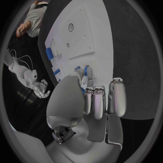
Point (x=104, y=57) vs point (x=95, y=70), which is nearer the lens?
point (x=104, y=57)
Point (x=59, y=70) — depth (inches)? Round it.
9
what is distance of point (x=92, y=62) to the camera
(Unit: inches) Round it.
5
